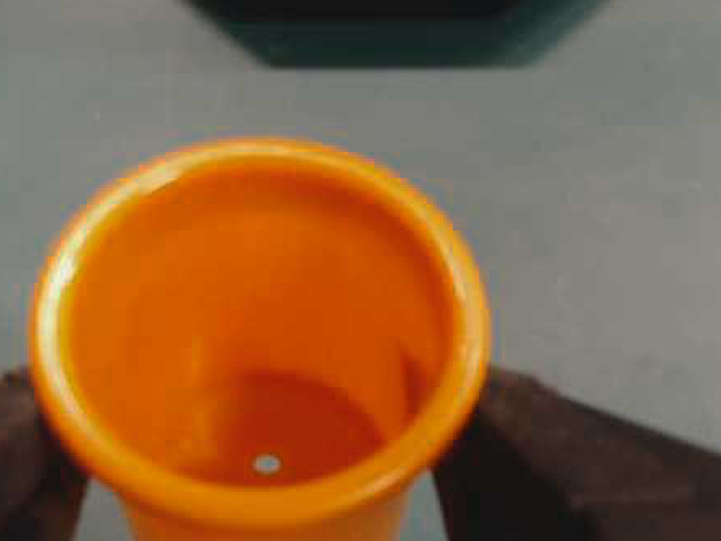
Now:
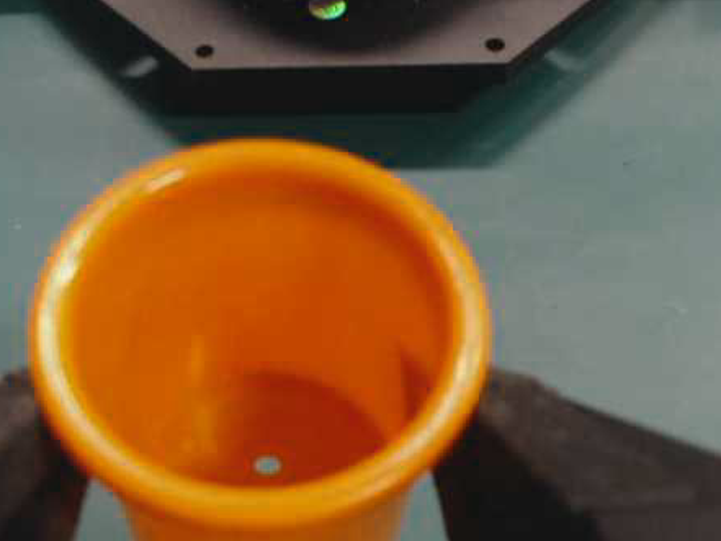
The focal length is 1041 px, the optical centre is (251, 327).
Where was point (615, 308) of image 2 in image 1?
[631, 204]
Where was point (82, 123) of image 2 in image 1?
[182, 49]
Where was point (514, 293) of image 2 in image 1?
[546, 190]
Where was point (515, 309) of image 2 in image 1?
[547, 202]
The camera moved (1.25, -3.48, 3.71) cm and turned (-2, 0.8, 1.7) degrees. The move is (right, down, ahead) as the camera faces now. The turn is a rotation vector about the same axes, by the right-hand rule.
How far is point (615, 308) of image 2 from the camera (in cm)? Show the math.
Match in image 1: (631, 204)
Lens distortion: small
With the camera's turn undone = (631, 204) rotated by (2, -0.8, -1.7) degrees = (612, 157)
Parallax in y = 157 - 308 = -151 px
Pixels from centre = 157 - 327 = -170 px
Depth = (focal length * move down - pixels from centre * move ahead) / parallax = (1041 * (-3.48) - (-170) * 3.71) / (-151) = (-3622.68 - (-630.7)) / (-151) = -2991.98 / (-151) = 19.8 cm
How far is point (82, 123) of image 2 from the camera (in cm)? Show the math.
Match in image 1: (182, 49)
Lens distortion: small
With the camera's turn undone = (182, 49) rotated by (2, -0.8, -1.7) degrees = (158, 12)
Parallax in y = 12 - 123 = -111 px
Pixels from centre = 12 - 327 = -315 px
Depth = (focal length * move down - pixels from centre * move ahead) / parallax = (1041 * (-3.48) - (-315) * 3.71) / (-111) = (-3622.68 - (-1168.65)) / (-111) = -2454.03 / (-111) = 22.1 cm
